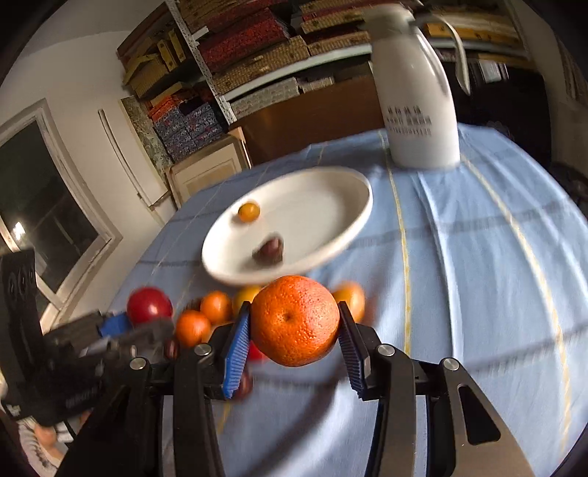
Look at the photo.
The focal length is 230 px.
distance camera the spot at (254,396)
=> I'd say 169 millimetres.
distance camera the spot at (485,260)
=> I'd say 171 millimetres.
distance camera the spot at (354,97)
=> I'd say 896 millimetres.
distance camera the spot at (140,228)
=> I'd say 1210 millimetres.
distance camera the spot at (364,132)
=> I'd say 994 millimetres.
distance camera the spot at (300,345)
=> I'd say 93 millimetres.
